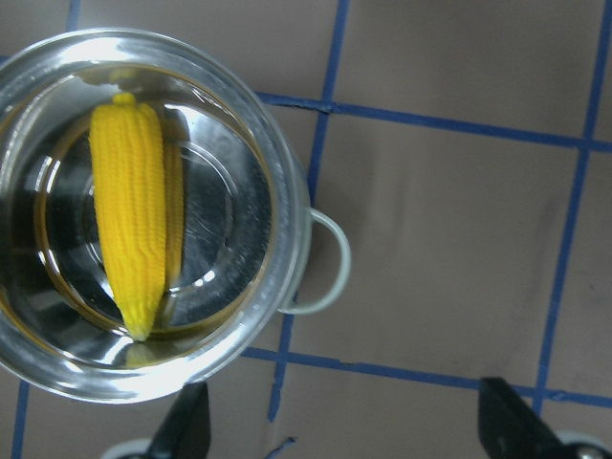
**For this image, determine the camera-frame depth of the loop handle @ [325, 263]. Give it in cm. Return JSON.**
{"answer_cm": 41.1}

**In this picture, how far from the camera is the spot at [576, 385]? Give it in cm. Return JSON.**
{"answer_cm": 41.5}

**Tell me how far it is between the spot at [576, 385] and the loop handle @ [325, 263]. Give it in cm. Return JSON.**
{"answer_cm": 26.2}

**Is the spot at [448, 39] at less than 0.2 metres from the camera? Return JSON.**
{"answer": false}

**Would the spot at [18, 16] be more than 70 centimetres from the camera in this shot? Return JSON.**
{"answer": false}

